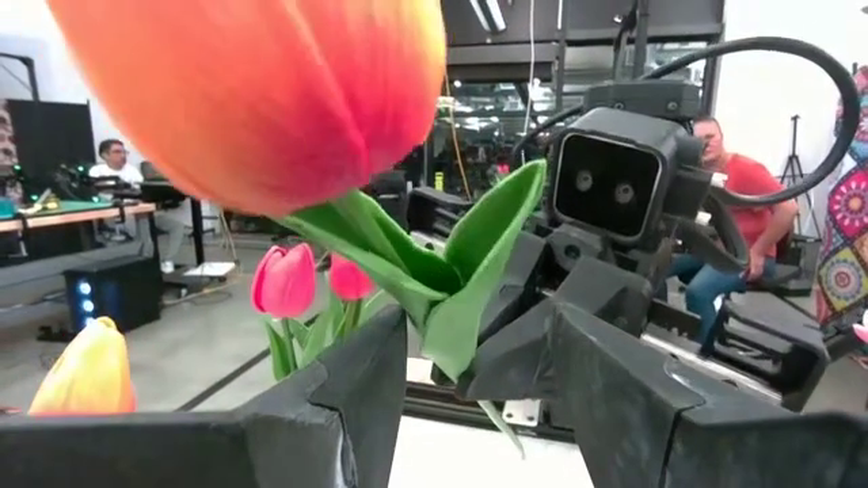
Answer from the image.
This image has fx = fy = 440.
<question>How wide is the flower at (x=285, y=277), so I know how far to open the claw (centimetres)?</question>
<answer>3.4 cm</answer>
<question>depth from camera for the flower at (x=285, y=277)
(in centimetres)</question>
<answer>24.2 cm</answer>
